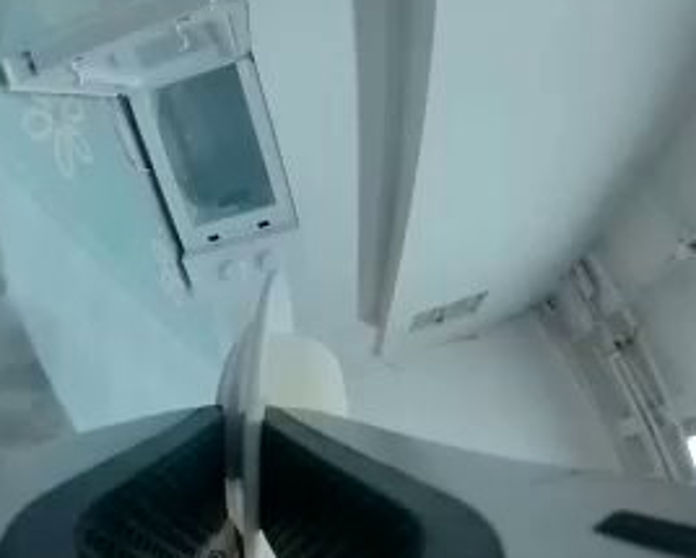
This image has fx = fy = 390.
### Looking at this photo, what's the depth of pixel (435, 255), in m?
Around 1.99m

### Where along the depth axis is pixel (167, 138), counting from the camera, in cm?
Around 65cm

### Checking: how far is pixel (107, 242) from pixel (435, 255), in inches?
Around 67in

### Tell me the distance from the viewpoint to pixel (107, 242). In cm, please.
Around 45cm

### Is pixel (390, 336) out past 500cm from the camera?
Nope

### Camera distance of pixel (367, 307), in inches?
Around 104in

